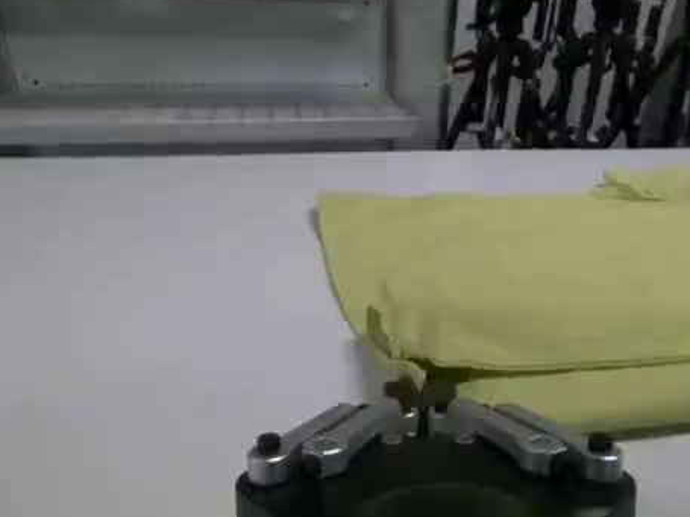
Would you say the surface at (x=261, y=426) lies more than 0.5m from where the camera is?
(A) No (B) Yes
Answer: (A) No
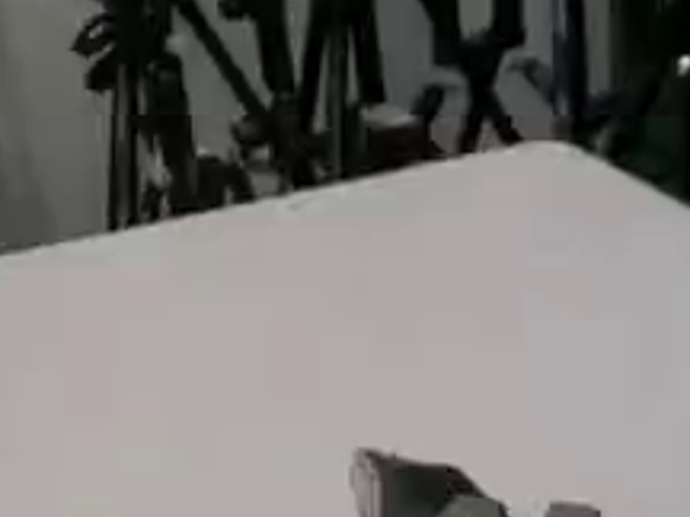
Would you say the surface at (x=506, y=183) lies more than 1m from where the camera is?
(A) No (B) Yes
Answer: (A) No
